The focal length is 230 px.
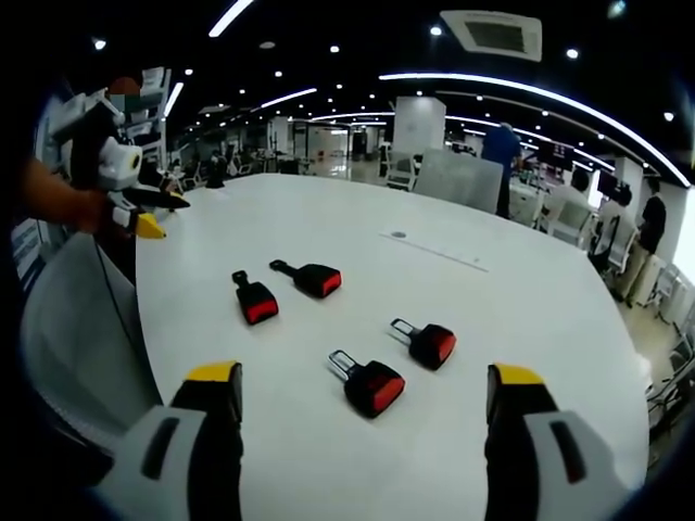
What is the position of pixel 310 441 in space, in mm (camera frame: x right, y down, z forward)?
(-42, 159, 161)

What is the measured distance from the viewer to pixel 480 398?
19.7 cm

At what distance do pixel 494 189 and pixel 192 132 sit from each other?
7.465m

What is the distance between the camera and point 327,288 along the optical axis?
0.347m

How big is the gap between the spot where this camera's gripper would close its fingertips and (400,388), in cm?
10.2

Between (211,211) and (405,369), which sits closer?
(405,369)

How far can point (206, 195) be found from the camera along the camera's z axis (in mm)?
1075

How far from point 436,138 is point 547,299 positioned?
5961 mm

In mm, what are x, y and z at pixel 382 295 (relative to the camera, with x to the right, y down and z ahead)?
(42, 47, 362)

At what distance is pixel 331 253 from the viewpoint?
483 mm

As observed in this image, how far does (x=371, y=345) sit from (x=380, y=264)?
20.9 centimetres

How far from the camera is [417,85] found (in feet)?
14.063

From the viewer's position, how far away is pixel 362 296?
358 mm

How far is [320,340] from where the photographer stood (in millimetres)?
275

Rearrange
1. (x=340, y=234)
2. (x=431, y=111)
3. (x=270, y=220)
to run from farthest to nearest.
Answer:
(x=431, y=111) > (x=270, y=220) > (x=340, y=234)

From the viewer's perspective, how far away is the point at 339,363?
9.38 inches

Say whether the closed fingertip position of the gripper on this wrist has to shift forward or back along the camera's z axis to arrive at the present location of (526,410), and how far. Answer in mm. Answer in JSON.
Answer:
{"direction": "back", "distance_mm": 70}

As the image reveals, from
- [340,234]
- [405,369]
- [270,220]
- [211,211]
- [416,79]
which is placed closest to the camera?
[405,369]

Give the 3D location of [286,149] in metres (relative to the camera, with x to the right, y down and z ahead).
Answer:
(-2.062, -3.447, 5.883)

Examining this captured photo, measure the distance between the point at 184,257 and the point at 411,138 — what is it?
5920mm

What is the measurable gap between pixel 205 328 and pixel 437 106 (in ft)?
21.351

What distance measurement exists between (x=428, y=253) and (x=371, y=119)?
6.726m

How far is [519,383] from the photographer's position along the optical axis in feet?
0.239

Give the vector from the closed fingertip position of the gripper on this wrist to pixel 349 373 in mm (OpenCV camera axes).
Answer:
(-12, 51, 96)

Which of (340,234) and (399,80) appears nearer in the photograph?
(340,234)

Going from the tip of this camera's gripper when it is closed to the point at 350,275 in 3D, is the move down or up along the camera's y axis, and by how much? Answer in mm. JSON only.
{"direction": "up", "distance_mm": 46}

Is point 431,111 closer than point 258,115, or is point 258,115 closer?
point 431,111
